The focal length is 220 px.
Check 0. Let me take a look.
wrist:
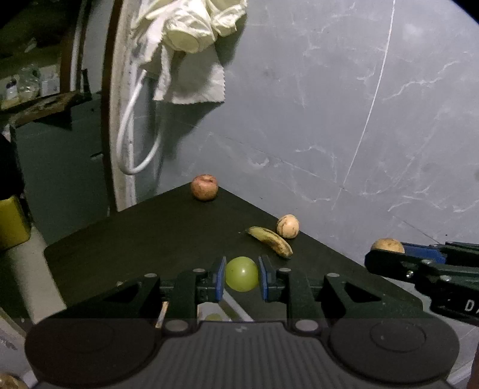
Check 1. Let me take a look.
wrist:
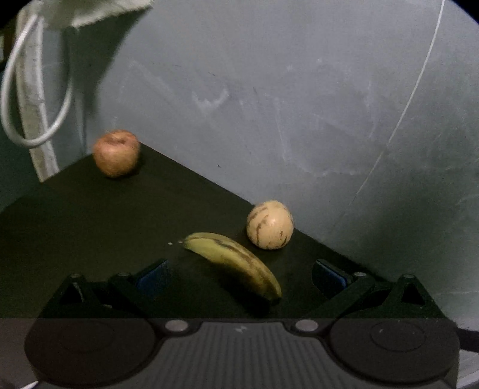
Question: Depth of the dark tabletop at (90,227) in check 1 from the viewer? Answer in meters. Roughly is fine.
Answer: Somewhere near 0.21 meters.

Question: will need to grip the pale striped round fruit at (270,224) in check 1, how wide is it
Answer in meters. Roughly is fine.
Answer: Close to 0.05 meters.

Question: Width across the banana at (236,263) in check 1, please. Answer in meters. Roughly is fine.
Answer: Looks like 0.03 meters.

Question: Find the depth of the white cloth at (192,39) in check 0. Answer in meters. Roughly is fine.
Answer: Looks like 0.35 meters.

